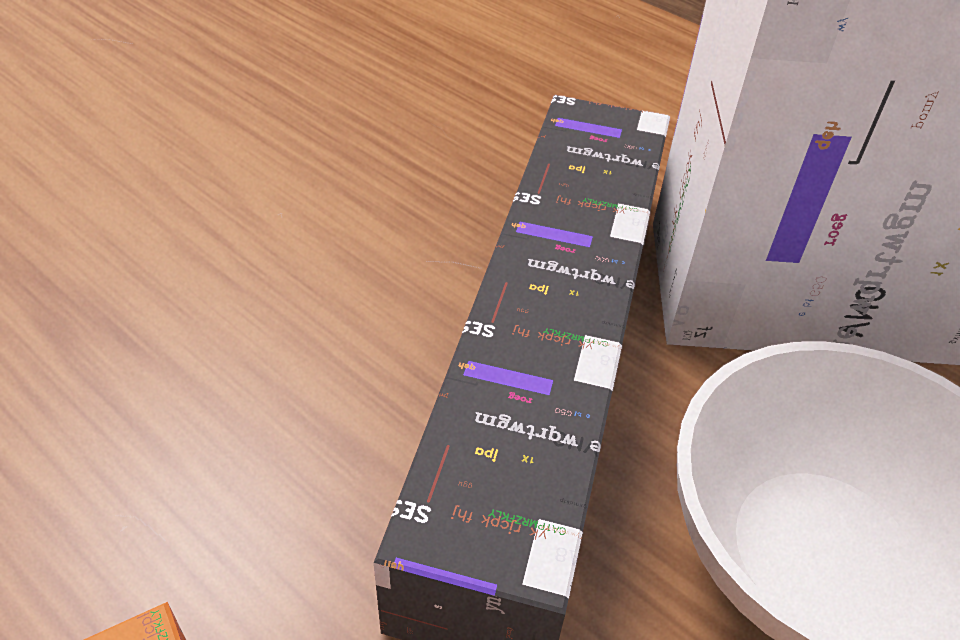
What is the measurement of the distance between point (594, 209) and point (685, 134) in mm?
37

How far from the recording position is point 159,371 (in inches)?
10.12

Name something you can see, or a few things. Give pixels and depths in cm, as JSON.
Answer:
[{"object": "bowl", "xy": [827, 492], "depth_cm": 23.2}]

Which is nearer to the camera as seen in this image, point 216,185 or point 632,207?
point 632,207

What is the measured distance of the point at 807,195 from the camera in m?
0.227

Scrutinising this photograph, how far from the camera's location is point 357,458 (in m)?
0.239

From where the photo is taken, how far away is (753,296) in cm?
25.4

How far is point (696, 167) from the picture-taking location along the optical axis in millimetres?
247

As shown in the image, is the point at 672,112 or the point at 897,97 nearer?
the point at 897,97

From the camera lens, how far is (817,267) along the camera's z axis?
9.62 inches

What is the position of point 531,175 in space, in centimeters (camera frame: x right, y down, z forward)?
(1.6, -4.4, 26.9)

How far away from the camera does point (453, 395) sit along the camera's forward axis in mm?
209

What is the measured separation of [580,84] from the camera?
1.223 ft

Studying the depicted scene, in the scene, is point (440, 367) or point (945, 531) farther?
point (440, 367)

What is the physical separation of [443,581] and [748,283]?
5.05 inches

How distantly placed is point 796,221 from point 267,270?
0.538 ft

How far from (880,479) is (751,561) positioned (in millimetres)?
45

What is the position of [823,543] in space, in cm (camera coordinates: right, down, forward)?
(8.7, 5.7, 22.2)
